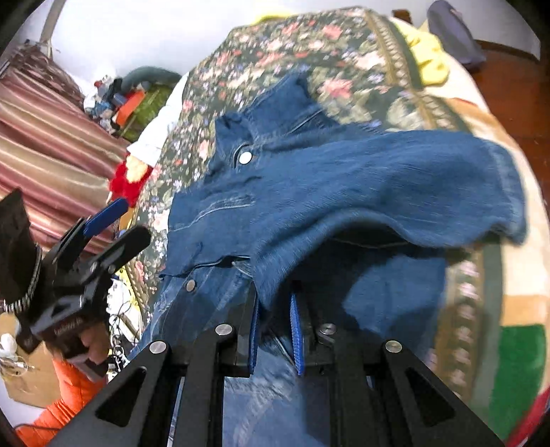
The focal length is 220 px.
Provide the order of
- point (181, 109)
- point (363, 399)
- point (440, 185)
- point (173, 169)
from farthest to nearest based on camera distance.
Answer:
point (181, 109), point (173, 169), point (440, 185), point (363, 399)

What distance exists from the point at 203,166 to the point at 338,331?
0.474 m

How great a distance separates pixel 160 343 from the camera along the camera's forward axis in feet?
0.213

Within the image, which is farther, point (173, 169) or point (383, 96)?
point (173, 169)

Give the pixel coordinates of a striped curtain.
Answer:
(43, 133)

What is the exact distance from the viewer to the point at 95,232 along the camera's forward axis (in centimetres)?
17.0

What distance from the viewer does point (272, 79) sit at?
0.328m

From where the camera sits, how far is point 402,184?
12.1 centimetres

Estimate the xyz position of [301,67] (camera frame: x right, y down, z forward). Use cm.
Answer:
(4.5, -26.7, 30.2)

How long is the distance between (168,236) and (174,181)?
15.9 centimetres

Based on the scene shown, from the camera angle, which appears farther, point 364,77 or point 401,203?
point 364,77

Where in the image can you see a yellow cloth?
[429, 58]

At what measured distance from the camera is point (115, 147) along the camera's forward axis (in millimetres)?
1484

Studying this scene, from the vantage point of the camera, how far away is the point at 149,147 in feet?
2.296

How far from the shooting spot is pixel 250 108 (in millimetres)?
318

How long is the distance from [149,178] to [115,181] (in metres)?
0.321

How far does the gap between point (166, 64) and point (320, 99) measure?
1.758m

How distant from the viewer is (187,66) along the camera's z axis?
1.317 m

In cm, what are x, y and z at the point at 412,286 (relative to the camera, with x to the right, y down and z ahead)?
(10.0, 4.5, 13.1)
